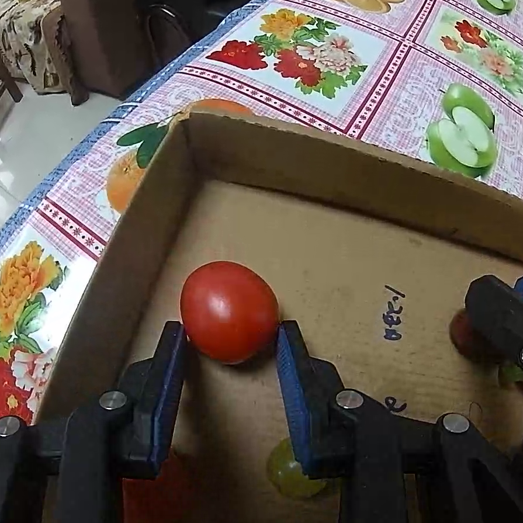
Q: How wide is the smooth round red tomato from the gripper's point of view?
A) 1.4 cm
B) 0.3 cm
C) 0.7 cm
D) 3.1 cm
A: D
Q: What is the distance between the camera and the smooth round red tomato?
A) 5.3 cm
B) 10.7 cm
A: B
